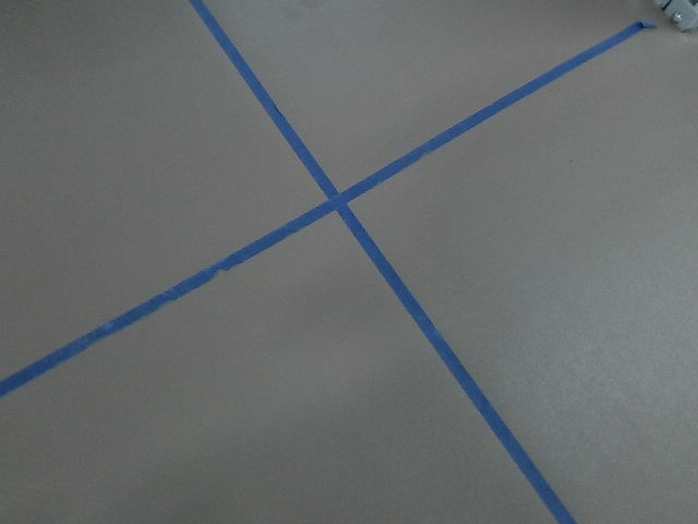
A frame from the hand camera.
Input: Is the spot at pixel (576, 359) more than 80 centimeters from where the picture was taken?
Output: nope
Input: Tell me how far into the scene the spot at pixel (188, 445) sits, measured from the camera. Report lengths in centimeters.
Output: Roughly 32.3 centimeters from the viewpoint.
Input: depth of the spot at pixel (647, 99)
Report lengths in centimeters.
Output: I'd estimate 44.6 centimeters.
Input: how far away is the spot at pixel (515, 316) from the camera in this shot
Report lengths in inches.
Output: Close to 14.6 inches.
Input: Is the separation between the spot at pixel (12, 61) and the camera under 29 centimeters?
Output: nope
